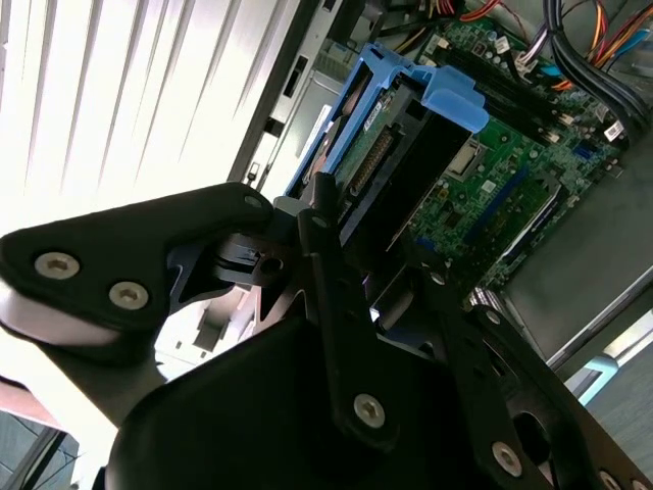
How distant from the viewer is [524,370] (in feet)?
0.331

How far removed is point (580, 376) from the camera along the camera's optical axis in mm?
601

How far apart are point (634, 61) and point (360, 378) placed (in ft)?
1.311

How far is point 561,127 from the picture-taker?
1.314ft

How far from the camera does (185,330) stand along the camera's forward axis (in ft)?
1.944

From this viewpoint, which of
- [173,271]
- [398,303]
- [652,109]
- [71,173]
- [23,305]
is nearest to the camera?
[23,305]

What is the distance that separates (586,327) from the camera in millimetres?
358

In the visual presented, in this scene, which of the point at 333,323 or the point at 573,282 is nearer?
the point at 333,323

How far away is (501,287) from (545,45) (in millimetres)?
290

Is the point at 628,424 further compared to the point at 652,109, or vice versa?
the point at 628,424

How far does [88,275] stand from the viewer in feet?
0.223

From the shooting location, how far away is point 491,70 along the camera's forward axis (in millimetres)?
384

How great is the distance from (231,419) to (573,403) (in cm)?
8.2

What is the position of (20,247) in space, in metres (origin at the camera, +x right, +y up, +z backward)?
(-0.051, -0.001, -0.066)

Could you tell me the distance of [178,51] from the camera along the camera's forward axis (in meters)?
0.401

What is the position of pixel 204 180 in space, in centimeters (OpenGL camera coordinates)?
(-14.1, 7.3, -47.0)

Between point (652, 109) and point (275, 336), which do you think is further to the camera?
point (652, 109)

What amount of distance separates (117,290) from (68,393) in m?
0.018

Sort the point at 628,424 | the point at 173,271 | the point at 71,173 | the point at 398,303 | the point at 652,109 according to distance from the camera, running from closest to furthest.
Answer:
the point at 173,271
the point at 398,303
the point at 652,109
the point at 71,173
the point at 628,424

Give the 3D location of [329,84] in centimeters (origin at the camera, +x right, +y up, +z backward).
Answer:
(0.3, 10.5, -26.7)

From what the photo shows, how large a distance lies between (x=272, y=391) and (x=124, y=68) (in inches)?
17.44

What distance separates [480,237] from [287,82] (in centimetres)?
29.6

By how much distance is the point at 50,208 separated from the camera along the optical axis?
49.5 centimetres
